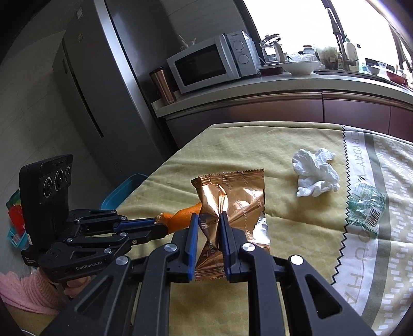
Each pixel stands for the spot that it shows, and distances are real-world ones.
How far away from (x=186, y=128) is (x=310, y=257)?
0.720 metres

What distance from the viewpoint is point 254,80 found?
527 mm

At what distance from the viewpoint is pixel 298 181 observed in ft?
0.625

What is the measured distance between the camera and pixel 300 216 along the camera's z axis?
0.515 feet

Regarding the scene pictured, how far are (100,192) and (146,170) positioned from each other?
78.7 cm

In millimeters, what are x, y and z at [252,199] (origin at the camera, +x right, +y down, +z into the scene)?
(41, 18, 141)

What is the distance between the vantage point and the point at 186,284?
5.63 inches

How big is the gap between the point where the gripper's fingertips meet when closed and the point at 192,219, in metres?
0.024

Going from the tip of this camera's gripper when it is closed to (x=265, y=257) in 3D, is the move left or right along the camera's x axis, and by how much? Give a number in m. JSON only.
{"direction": "right", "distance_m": 0.028}

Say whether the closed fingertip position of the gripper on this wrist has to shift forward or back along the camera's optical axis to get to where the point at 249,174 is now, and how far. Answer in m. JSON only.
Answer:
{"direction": "forward", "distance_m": 0.026}

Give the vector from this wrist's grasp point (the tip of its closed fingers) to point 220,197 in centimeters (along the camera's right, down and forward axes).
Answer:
(1.0, -2.2, 0.7)

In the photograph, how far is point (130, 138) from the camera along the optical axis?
2.607 feet

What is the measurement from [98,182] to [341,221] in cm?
168.7

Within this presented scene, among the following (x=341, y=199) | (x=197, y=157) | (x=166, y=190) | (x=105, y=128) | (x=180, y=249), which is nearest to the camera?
(x=180, y=249)

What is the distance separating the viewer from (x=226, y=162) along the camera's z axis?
283 millimetres

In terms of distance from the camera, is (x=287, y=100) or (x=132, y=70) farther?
(x=132, y=70)

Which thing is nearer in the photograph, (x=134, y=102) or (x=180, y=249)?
(x=180, y=249)

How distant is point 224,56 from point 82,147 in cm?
138.8

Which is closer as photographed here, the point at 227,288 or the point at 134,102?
the point at 227,288

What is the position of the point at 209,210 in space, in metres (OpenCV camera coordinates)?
(0.001, 0.024, 0.122)

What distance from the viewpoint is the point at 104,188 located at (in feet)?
4.426

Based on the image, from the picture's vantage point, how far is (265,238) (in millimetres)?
121

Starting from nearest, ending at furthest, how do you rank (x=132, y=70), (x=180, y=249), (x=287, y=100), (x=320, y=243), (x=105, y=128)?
1. (x=180, y=249)
2. (x=320, y=243)
3. (x=287, y=100)
4. (x=132, y=70)
5. (x=105, y=128)

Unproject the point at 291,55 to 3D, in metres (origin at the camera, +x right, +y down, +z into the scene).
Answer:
(0.500, -0.743, 0.634)

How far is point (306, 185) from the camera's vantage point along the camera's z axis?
18.0cm

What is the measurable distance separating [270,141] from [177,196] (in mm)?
210

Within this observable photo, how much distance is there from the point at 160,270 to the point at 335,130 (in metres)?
0.365
